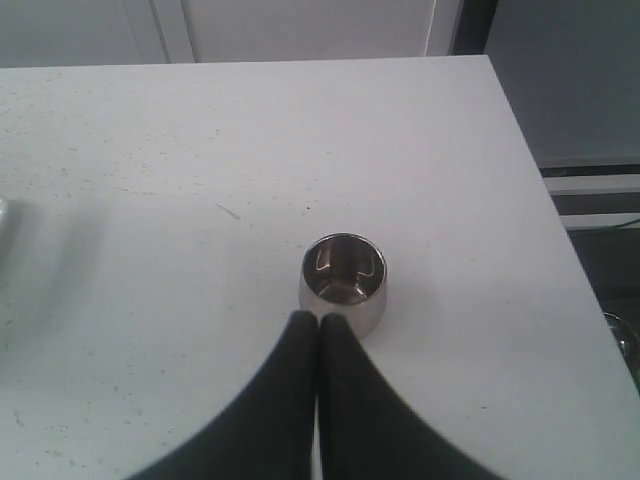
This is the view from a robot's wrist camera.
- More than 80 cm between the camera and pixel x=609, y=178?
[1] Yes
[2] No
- 1
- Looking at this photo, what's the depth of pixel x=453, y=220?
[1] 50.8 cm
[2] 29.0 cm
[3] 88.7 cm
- 1
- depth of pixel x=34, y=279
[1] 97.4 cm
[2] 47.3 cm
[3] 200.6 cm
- 2
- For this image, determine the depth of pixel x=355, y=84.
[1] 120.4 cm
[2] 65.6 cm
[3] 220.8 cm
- 2
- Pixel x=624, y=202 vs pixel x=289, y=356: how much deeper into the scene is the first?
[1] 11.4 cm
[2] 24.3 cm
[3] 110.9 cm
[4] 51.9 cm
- 3
